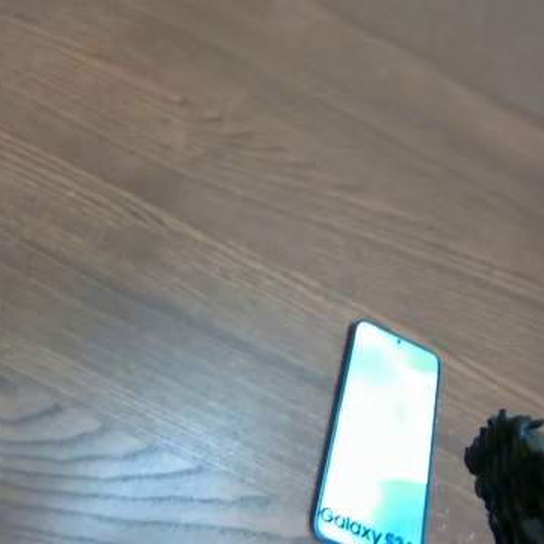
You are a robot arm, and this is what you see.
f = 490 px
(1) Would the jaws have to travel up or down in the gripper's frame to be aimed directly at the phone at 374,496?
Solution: down
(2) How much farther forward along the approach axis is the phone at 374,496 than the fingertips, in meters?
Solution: about 0.15m
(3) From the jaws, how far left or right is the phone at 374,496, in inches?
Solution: right by 4in
